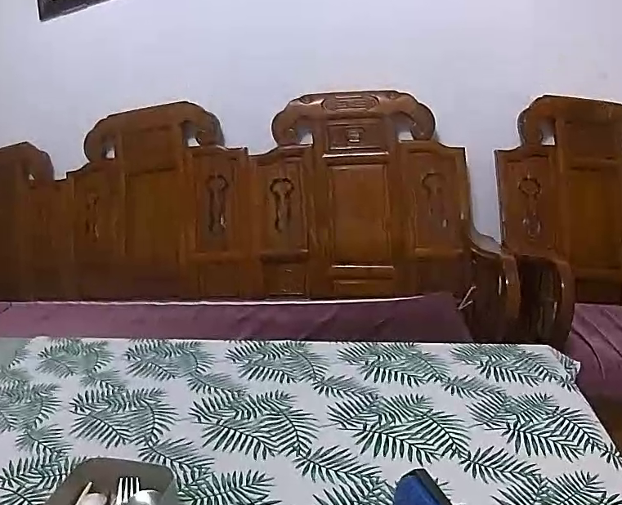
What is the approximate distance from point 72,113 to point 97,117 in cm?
11.7

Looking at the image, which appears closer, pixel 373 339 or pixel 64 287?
pixel 373 339

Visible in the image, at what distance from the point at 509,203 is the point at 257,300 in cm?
88.0

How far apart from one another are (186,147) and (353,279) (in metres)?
0.71

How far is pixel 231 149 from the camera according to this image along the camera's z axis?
166.0cm

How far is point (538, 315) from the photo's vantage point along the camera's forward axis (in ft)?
3.66

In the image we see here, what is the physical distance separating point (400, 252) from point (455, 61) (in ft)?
2.17

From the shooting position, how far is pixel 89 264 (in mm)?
1717

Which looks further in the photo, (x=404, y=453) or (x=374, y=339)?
(x=374, y=339)

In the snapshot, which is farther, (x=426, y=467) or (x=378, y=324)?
(x=378, y=324)

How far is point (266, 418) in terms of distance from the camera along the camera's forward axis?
68.9 centimetres

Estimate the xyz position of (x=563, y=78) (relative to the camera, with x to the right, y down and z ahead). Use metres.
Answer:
(0.880, -0.608, 1.488)

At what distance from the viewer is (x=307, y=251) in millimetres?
1609

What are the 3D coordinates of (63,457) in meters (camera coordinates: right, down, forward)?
(-0.331, 0.276, 0.582)

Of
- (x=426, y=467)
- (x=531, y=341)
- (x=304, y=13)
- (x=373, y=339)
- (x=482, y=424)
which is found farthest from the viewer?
(x=304, y=13)

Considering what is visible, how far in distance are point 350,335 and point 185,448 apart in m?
0.71

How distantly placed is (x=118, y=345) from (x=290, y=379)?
0.40 meters

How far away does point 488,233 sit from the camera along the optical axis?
1608mm

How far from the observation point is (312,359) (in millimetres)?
883

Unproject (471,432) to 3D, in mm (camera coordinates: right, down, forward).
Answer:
(230, 233, 638)

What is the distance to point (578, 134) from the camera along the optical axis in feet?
4.85

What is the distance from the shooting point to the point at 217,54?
5.357 ft

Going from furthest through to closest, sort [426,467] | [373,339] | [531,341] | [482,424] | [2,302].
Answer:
[2,302] → [373,339] → [531,341] → [482,424] → [426,467]
